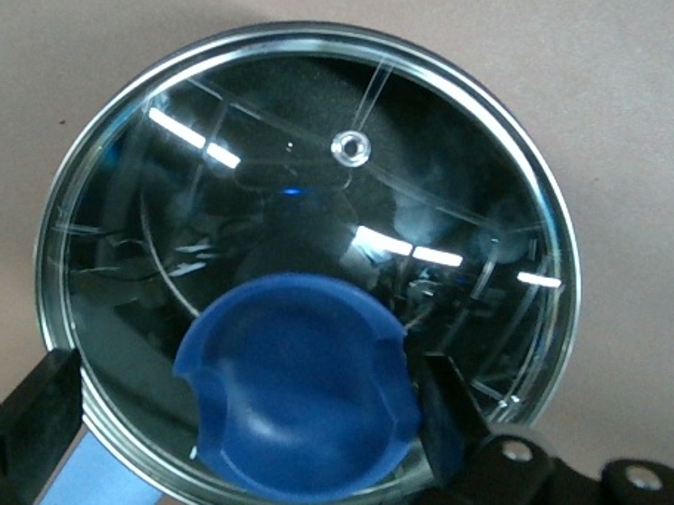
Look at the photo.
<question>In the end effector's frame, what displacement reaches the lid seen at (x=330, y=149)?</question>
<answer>1.1 inches to the right, then 2.6 inches up, then 2.4 inches forward</answer>
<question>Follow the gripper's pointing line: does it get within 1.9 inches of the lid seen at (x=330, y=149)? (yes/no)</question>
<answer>No</answer>
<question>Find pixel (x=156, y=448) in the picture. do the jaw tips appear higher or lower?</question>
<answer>Higher</answer>
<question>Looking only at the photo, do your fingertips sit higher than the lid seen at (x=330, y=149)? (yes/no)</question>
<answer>No</answer>
